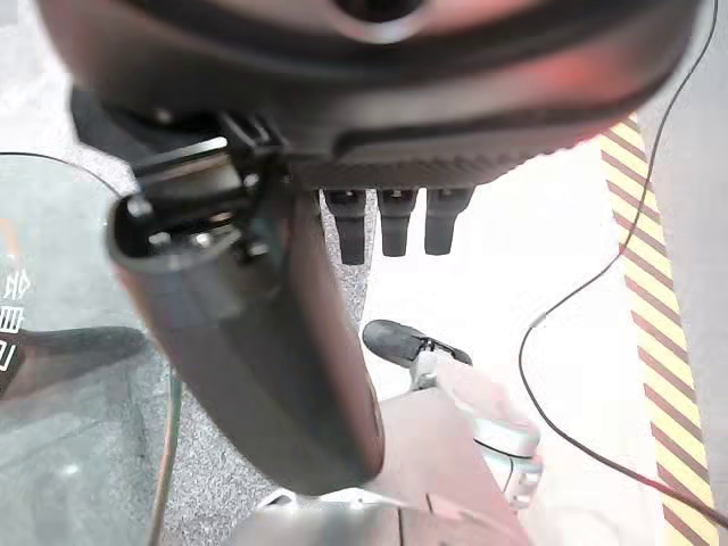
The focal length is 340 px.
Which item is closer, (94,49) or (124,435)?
(94,49)

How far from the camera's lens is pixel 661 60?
0.152ft

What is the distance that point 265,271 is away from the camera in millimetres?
56

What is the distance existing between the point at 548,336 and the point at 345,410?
63.5cm

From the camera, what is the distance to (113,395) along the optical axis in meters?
0.645

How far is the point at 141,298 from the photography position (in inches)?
2.05

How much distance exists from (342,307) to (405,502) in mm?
64

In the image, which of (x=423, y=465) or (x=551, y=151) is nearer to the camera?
(x=551, y=151)

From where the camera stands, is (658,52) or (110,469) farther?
(110,469)

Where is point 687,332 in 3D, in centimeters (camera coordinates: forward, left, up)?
(62.0, -58.9, -8.7)

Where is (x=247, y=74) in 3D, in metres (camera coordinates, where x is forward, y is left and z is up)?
(0.046, 0.015, 0.028)

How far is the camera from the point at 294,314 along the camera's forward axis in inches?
2.45

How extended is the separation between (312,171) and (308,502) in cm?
8.6

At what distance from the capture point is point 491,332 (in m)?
0.613

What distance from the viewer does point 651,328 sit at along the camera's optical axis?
61.9 centimetres

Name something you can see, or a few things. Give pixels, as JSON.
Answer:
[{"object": "clear glass table", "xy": [58, 375]}]

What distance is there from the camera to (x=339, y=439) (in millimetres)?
82

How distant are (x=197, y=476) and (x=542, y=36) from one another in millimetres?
771
